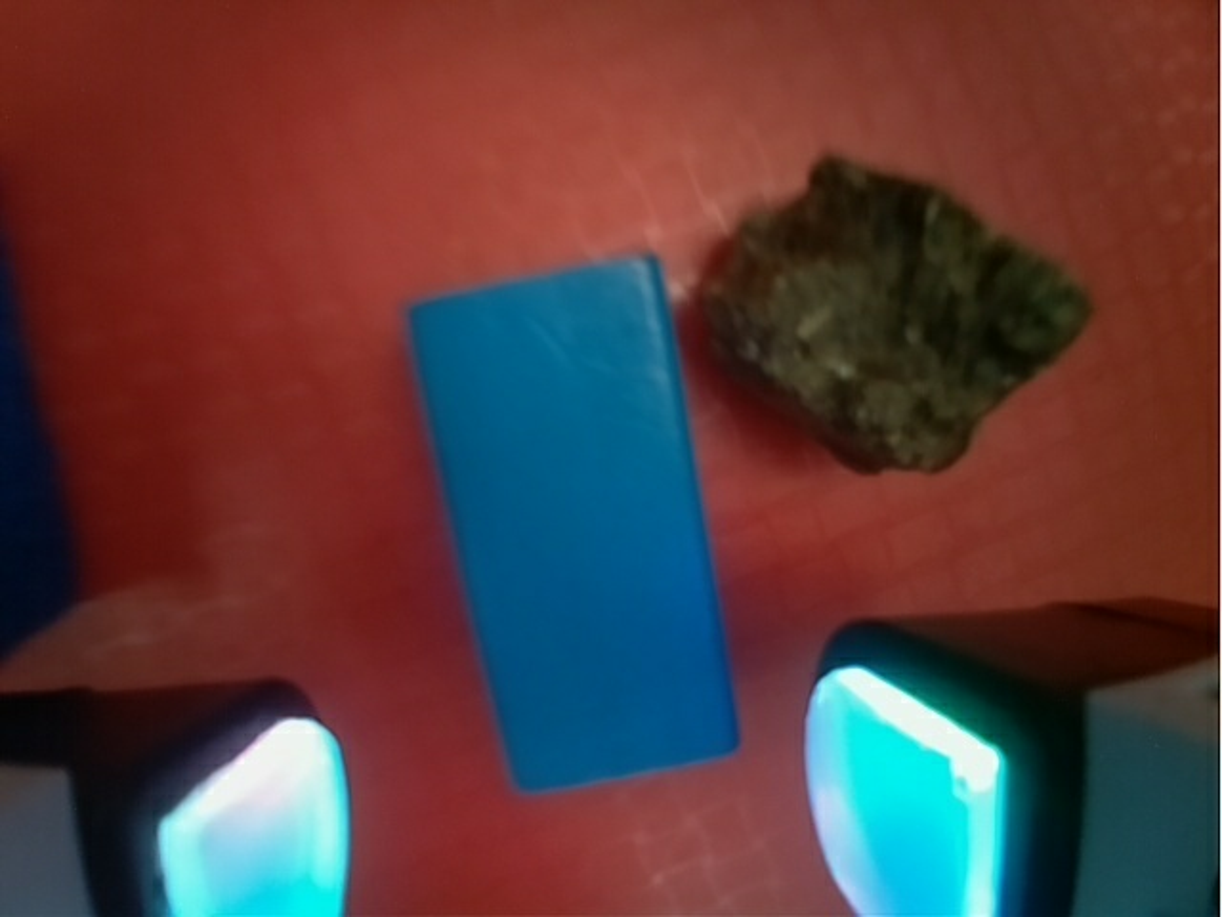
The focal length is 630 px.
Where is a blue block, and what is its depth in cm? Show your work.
Location: (548, 373)
Edges: (531, 280), (633, 772)
Size in pixels = sqrt((633 - 531)^2 + (772 - 280)^2) = 502 px
Real size ≈ 5.7 cm
Depth = focal length * real size / size in pixels = 630 * 5.7 / 502 = 7.2 cm
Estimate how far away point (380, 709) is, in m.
0.09
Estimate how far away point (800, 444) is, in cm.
8.4
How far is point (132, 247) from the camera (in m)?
0.08
